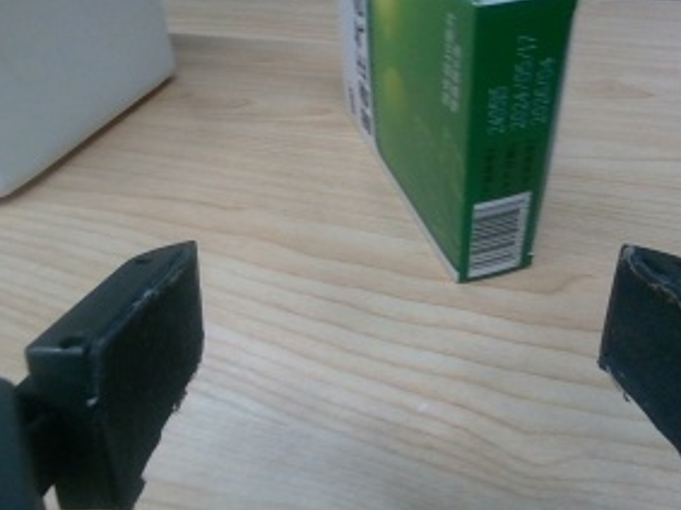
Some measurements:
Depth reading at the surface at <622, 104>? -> approx. 27.1 centimeters
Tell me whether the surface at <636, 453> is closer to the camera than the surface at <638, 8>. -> yes
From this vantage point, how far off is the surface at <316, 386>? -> approx. 15.3 centimeters
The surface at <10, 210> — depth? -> approx. 23.1 centimeters
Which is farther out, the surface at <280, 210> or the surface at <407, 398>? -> the surface at <280, 210>
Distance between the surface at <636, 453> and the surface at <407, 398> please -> approx. 6.0 centimeters
